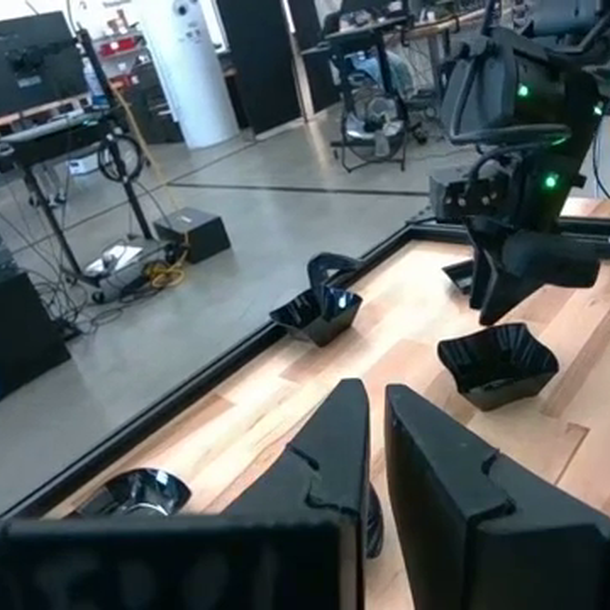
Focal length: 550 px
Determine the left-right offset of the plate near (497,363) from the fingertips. Right 5.6 in
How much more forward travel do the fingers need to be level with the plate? ~13.9 in
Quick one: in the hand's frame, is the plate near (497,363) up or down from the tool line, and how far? Down 6.3 in
